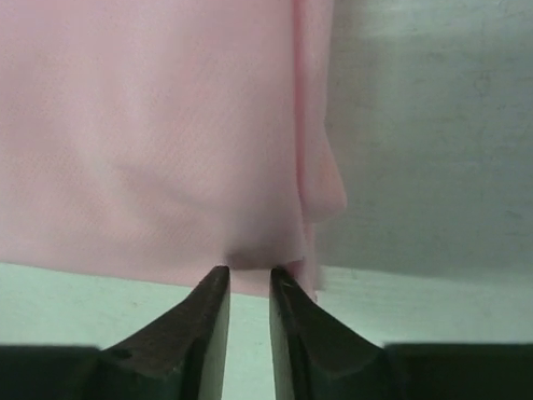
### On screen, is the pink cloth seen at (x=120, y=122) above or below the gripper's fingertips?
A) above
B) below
A

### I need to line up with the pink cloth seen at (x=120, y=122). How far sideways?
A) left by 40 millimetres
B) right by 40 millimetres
A

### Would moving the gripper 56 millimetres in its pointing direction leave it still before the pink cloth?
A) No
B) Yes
A

